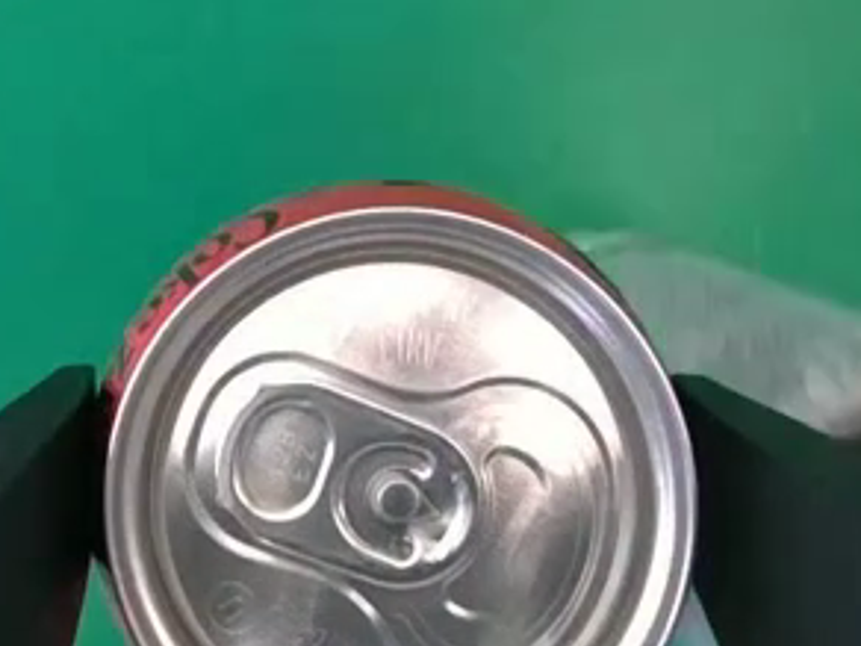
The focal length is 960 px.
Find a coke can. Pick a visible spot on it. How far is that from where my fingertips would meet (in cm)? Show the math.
Where the fingertips would meet: pixel (386, 414), depth ~ 11.0 cm
Coke can: pixel (402, 470), depth ~ 8.7 cm
Ahead = object depth - fingertip depth = 8.7 - 11.0 = -2.3 cm
Right of the fingertips ~ -0.1 cm
Down from the fingertips ~ 0.1 cm
Distance = sqrt(ahead**2 + right**2 + down**2) = sqrt((-2.3)**2 + (-0.1)**2 + 0.1**2) = 2.3 cm
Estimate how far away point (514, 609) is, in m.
0.087
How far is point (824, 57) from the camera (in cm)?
25.7
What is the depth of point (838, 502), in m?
0.076
